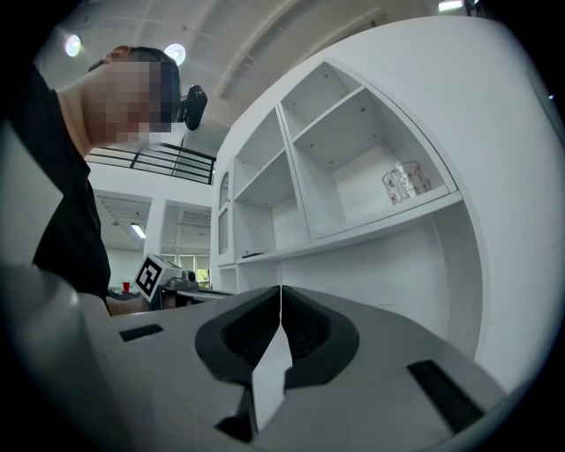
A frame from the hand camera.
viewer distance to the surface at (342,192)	48.8 cm
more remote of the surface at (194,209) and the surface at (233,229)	The surface at (194,209)
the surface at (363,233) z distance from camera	21.6 cm
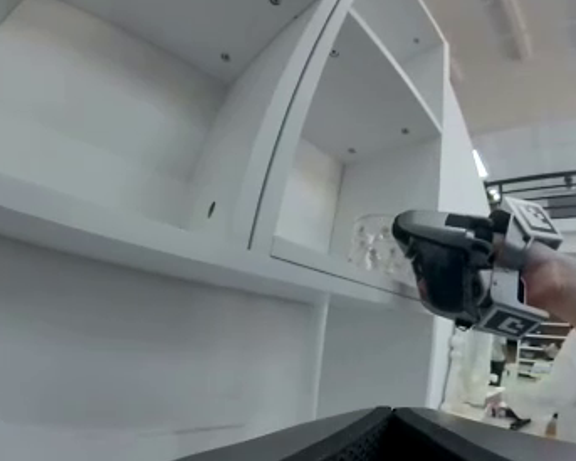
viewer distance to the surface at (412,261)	26.7 cm
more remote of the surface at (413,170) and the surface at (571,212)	The surface at (571,212)
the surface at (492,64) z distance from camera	312.8 cm
